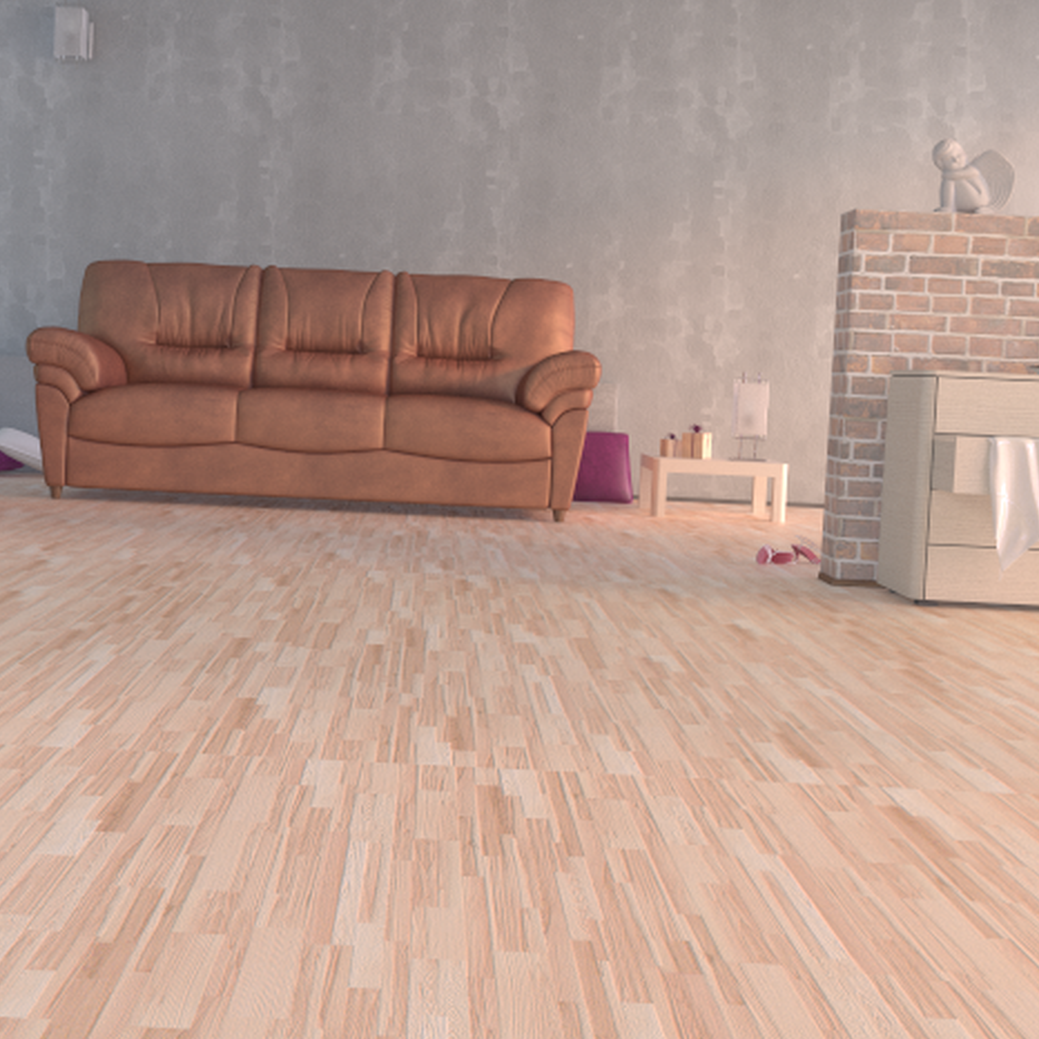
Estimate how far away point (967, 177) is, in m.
5.526
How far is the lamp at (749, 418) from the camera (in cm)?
829.8
